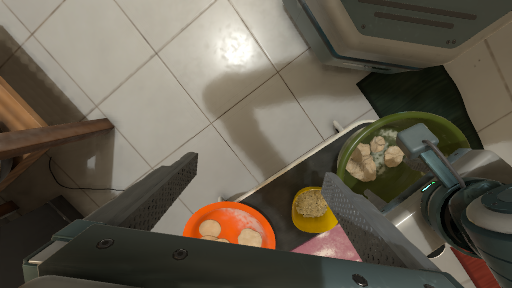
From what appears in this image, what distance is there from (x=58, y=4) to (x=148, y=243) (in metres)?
0.990

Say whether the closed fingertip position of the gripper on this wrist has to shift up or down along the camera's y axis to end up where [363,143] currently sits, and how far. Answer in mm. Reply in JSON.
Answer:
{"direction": "up", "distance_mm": 31}

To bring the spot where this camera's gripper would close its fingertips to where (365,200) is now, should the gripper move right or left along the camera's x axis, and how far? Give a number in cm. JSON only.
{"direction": "right", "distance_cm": 7.7}

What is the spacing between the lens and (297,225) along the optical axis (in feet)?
1.588

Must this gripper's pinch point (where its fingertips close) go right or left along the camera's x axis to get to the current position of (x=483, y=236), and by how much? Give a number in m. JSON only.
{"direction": "right", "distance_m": 0.135}

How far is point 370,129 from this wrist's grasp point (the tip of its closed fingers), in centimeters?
26.6

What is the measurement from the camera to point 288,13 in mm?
656

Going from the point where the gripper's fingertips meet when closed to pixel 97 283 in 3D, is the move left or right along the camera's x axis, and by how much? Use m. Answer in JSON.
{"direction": "left", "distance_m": 0.045}

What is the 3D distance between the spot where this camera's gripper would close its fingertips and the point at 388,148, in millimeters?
411

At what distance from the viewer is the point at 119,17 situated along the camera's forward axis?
671 millimetres

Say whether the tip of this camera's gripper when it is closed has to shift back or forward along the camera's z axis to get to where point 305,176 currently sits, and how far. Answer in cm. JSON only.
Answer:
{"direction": "forward", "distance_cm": 30.3}

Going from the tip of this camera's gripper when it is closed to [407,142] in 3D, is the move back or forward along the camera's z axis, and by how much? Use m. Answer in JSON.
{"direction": "back", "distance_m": 0.019}

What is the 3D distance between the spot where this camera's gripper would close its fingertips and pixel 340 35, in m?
0.408

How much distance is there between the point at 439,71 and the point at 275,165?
64.4cm

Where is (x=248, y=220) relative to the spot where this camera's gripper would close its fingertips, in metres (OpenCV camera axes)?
(-0.025, 0.174, 0.333)

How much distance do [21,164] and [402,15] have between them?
103.8 centimetres

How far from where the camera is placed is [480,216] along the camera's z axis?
0.131 metres

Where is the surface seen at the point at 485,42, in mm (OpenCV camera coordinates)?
(753, -333, 662)

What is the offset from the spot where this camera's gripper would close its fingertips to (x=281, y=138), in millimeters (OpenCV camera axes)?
(91, -50, 547)

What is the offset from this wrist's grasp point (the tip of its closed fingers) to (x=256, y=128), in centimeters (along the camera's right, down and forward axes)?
(-0.3, -8.7, 54.0)
